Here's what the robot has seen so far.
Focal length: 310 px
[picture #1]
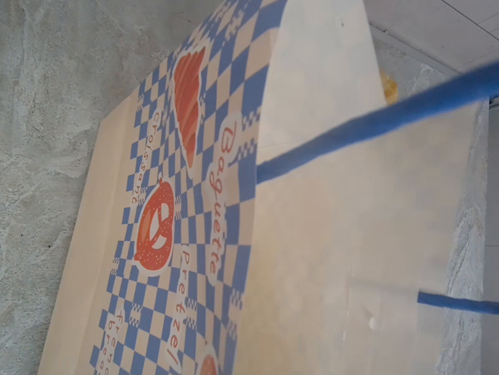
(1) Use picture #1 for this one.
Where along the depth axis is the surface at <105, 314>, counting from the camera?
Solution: 19.7 centimetres
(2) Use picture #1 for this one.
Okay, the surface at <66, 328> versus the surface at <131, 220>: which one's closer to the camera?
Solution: The surface at <131, 220>
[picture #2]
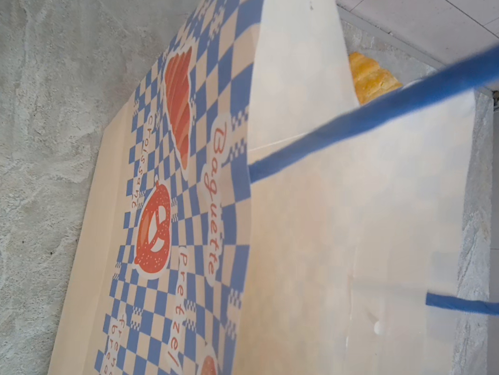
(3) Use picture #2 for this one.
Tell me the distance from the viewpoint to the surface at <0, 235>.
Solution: 26.7 centimetres
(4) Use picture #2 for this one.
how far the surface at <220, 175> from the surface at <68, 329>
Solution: 24.0 centimetres
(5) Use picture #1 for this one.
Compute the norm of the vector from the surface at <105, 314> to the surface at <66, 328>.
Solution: 9.3 centimetres
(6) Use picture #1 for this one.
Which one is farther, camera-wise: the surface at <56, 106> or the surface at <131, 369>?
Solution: The surface at <56, 106>
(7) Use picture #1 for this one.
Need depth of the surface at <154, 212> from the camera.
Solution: 17.8 centimetres
